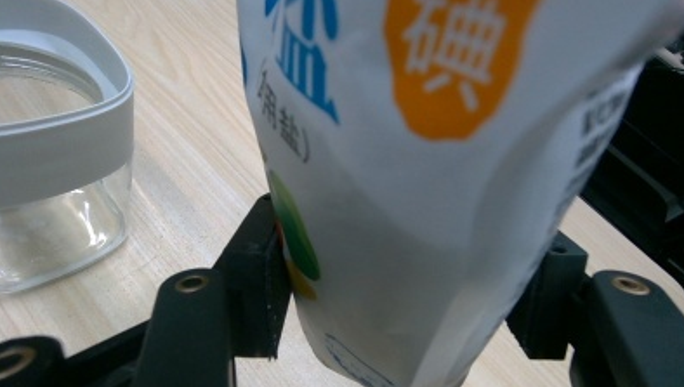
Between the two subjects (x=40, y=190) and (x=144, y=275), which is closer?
(x=40, y=190)

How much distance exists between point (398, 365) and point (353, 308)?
1.6 cm

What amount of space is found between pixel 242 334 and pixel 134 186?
0.19 m

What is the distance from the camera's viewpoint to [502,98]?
0.04 m

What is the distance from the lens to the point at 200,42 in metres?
0.35

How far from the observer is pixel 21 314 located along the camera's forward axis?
171mm

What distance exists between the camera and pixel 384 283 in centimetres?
6.1

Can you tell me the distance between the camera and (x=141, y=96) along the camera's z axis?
280 mm

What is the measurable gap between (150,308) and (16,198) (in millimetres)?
85

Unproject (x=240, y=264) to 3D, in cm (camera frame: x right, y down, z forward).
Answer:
(-1.9, 1.3, 7.2)

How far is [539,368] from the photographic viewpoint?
0.27 m

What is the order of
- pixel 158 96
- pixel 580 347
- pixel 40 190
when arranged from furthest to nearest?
pixel 158 96 > pixel 40 190 > pixel 580 347

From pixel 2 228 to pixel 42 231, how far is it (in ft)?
0.05

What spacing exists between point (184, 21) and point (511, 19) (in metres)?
0.39

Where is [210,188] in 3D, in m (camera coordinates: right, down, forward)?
(-0.087, -0.003, 0.254)

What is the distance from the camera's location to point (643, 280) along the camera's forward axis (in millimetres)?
66

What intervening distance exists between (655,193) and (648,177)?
5.1 cm

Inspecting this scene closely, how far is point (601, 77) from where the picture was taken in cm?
3.7

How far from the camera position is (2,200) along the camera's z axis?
0.13m

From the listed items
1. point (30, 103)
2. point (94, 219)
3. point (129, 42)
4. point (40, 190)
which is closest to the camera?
point (40, 190)

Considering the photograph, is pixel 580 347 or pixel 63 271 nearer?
pixel 580 347

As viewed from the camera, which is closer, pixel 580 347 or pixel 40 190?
pixel 580 347

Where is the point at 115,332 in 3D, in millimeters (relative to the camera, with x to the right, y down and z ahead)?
(-107, 66, 181)
